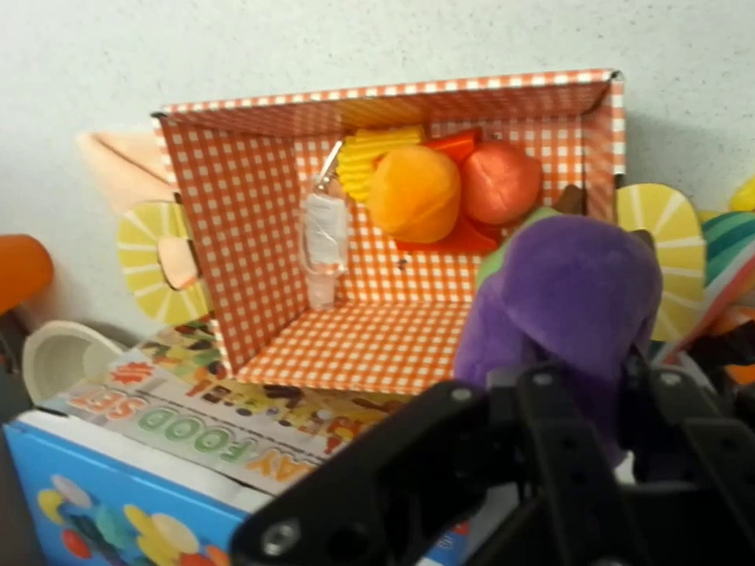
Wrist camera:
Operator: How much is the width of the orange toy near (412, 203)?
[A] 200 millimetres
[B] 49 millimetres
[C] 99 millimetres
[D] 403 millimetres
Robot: B
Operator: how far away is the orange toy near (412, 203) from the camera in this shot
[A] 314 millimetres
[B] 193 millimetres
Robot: A
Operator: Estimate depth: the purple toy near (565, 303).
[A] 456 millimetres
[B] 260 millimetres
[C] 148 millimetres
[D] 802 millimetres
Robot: C
